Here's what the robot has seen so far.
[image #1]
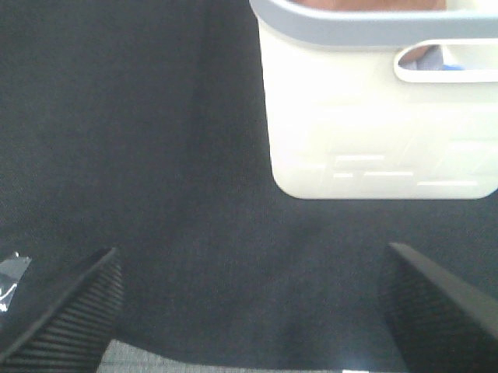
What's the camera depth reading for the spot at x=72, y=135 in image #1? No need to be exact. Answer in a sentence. The camera is 431 millimetres from the spot at x=72, y=135 in image #1.
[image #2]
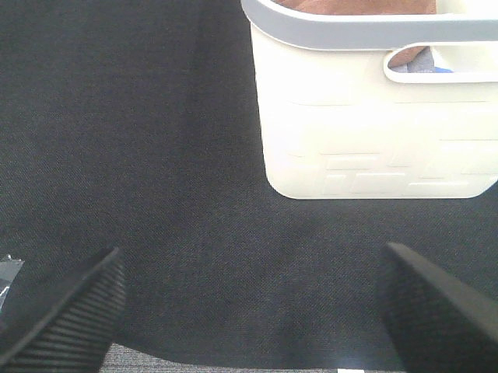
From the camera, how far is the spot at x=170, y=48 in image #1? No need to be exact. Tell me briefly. About 510 millimetres.
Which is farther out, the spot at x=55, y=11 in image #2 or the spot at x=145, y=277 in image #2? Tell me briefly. The spot at x=55, y=11 in image #2, I'd say.
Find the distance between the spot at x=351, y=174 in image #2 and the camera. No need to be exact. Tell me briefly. Depth: 334 millimetres.
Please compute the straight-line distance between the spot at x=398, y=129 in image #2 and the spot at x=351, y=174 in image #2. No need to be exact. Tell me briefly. Roughly 68 millimetres.
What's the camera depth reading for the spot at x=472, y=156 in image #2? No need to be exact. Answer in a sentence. The camera is 306 millimetres from the spot at x=472, y=156 in image #2.
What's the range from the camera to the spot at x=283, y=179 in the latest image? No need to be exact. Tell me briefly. About 351 millimetres.
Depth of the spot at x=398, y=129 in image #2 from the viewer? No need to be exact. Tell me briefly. The depth is 276 millimetres.
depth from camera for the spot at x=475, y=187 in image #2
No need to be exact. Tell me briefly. Around 354 millimetres.
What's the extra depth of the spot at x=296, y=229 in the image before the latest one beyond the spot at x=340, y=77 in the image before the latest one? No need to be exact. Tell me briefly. 133 millimetres behind.
